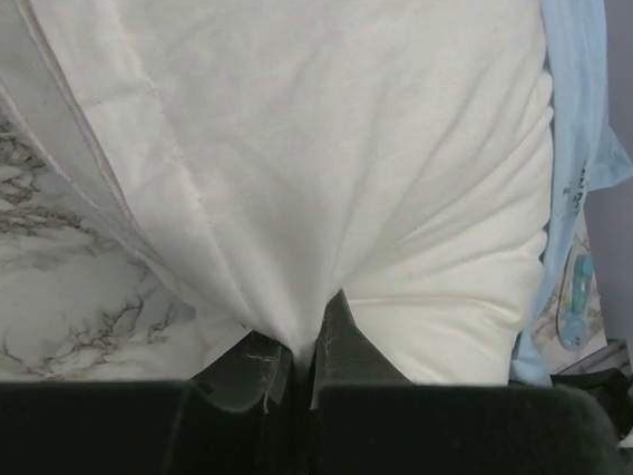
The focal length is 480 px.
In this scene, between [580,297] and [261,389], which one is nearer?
[261,389]

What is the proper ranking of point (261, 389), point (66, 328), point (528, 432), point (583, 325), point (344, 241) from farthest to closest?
point (583, 325) → point (66, 328) → point (344, 241) → point (261, 389) → point (528, 432)

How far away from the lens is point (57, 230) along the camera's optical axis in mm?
366

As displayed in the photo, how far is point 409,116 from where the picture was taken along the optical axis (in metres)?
0.13

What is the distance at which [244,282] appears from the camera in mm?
108

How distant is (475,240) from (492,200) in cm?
1.5

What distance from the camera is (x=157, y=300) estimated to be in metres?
0.40

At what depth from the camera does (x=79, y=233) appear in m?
0.37

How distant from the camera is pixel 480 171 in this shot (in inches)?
6.04

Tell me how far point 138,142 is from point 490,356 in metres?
0.13

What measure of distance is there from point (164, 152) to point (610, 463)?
9.7 centimetres

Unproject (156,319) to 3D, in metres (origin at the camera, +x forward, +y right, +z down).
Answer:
(0.398, -0.130, 0.067)

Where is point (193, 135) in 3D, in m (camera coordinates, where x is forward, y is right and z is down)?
(0.108, -0.027, -0.023)

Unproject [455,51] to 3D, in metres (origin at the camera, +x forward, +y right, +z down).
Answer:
(0.142, 0.042, -0.056)

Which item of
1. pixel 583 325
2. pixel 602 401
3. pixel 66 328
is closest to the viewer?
pixel 602 401

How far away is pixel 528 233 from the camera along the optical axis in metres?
0.17

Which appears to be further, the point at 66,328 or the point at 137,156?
the point at 66,328

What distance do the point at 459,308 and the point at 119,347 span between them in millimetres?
304

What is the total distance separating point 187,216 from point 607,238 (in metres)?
0.86

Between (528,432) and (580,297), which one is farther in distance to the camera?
(580,297)

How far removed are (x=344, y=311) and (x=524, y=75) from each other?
0.353 feet

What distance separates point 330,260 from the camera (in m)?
0.12

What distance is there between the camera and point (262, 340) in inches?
3.87
